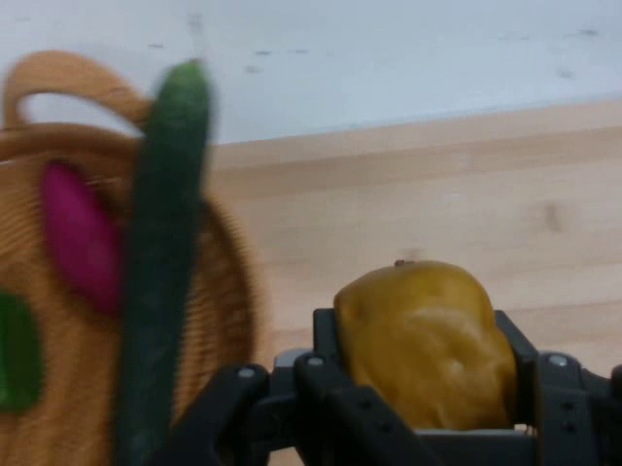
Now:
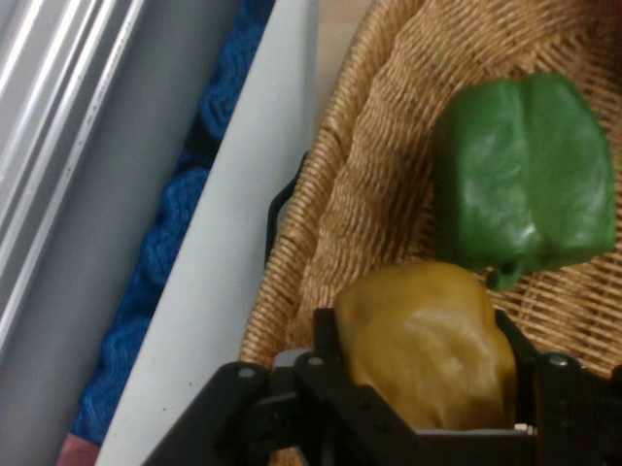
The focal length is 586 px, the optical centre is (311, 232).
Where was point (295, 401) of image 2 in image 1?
moved
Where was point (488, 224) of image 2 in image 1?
out of view
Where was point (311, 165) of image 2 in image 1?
out of view
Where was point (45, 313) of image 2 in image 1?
out of view
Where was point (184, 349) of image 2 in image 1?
out of view
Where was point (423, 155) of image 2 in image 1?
out of view
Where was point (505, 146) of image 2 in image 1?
out of view
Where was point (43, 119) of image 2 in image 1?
out of view
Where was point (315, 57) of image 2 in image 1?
out of view
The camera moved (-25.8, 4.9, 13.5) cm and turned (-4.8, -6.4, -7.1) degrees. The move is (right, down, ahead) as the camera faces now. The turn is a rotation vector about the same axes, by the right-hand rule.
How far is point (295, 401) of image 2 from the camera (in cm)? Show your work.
In image 1: it moved, so can't triangulate
Estimated depth ≈ 13.0 cm
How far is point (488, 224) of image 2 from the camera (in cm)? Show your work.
In image 1: out of view, so can't triangulate
Estimated depth ≈ 21.6 cm
